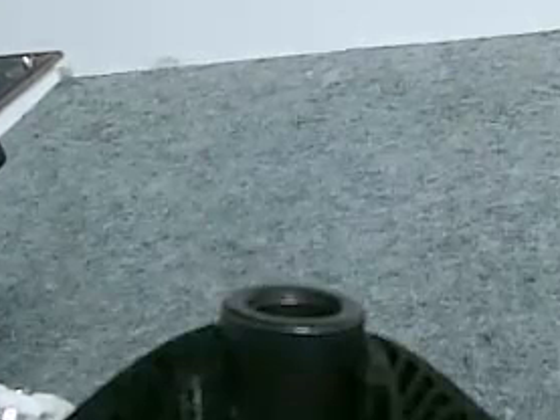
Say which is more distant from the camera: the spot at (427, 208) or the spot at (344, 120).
The spot at (344, 120)
